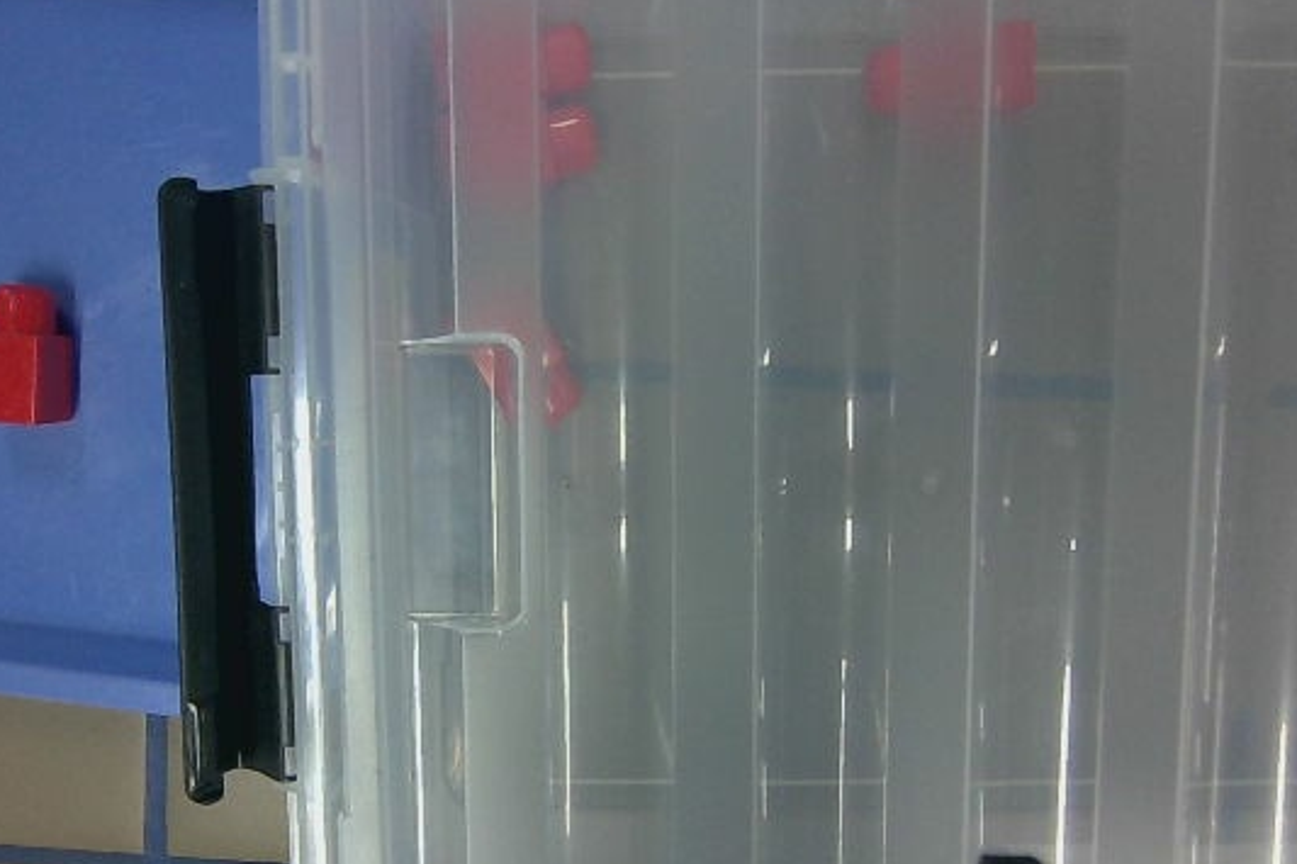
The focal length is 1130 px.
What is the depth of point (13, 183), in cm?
48.2
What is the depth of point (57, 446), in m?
0.495
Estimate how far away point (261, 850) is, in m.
0.514
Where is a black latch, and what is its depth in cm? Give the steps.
Position in the image: (227, 500)
Endpoints: (216, 192), (240, 768)
Size in pixels = √((240 − 216)² + (768 − 192)²) = 576 px
Actual size ≈ 16.6 cm
Distance = focal length × actual size ÷ size in pixels = 1130 × 16.6 ÷ 576 = 32.6 cm
